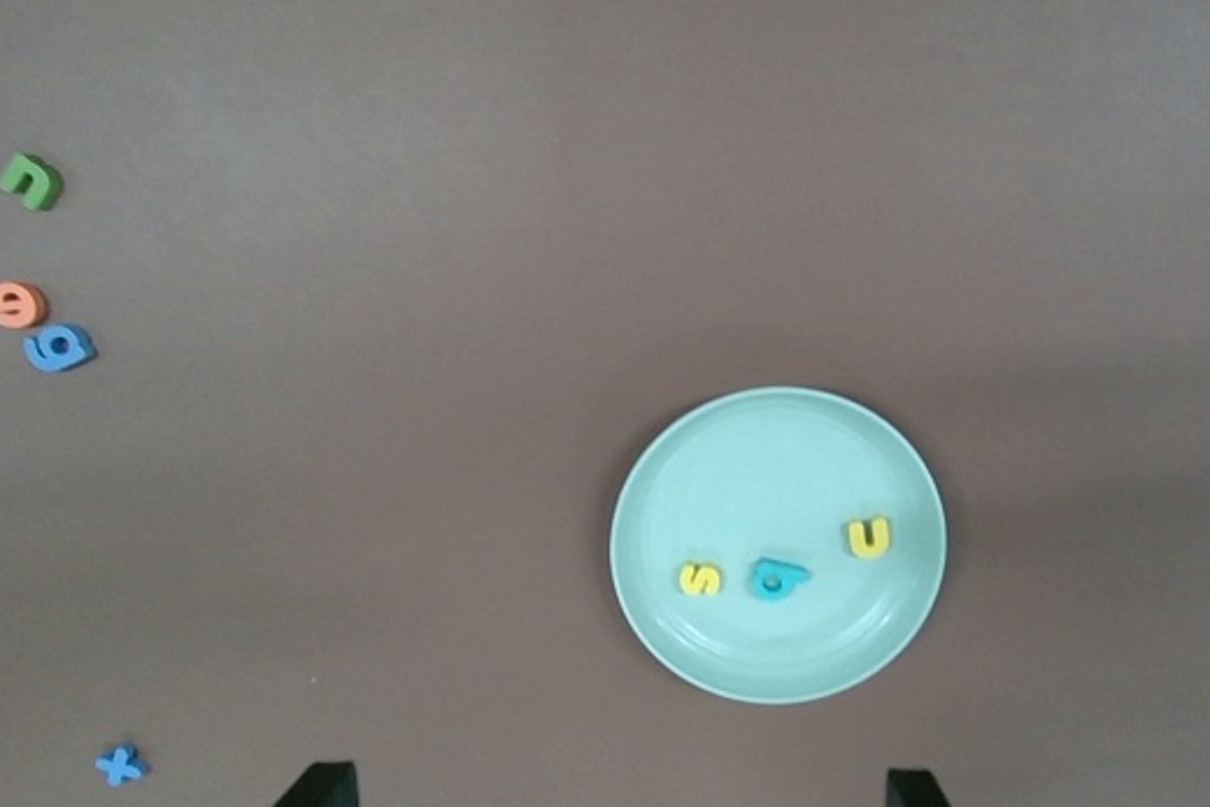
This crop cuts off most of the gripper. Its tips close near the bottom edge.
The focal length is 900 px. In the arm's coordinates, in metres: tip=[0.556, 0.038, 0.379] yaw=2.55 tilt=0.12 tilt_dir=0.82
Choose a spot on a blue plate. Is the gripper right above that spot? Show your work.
Blue plate: pixel (748, 584)
Where the gripper would land: (676, 420)
Error right in the picture ≈ 0.043 m
Error up in the picture ≈ -0.109 m
Picture right, in the arm's axes = (cos(yaw), sin(yaw)) = (cos(2.55), sin(2.55)) = (-0.830, 0.558)
Picture up, in the arm's axes = (-sin(yaw), cos(yaw)) = (-0.558, -0.830)
Move = error right × picture right + error up × picture up = 0.043 × (-0.830, 0.558) + (-0.109) × (-0.558, -0.830) = (0.025, 0.114) m
Target = tip + move = (0.556, 0.038) + (0.025, 0.114) = (0.581, 0.152) m
Distance to move = √(0.025² + 0.114²) = 0.117 m
Lined up (within 0.02 m)? 0.117 ≥ 0.02, so no
